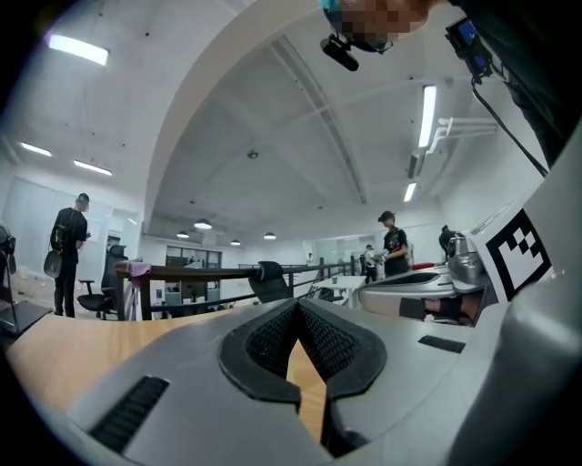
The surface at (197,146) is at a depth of 233.3 cm.
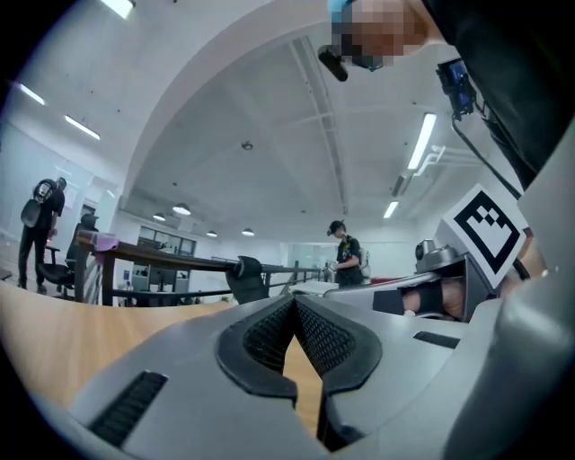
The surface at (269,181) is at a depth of 381.7 cm.
